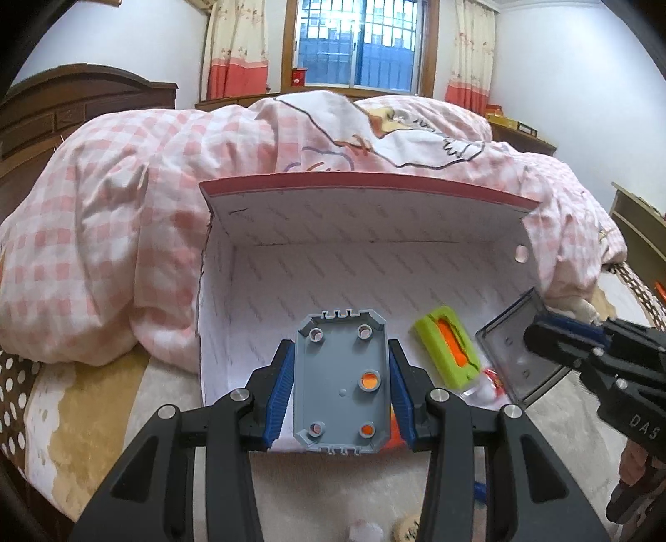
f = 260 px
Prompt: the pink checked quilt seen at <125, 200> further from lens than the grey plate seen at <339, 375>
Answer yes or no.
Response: Yes

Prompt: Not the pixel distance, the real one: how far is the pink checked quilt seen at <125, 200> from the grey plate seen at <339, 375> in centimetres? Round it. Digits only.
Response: 23

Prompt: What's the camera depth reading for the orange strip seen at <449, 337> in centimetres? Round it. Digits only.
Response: 20

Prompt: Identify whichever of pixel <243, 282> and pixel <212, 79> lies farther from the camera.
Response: pixel <212, 79>

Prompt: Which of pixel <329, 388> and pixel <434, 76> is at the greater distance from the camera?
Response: pixel <434, 76>

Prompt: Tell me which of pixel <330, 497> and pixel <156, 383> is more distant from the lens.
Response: pixel <156, 383>

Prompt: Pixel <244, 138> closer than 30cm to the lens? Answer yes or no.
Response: Yes

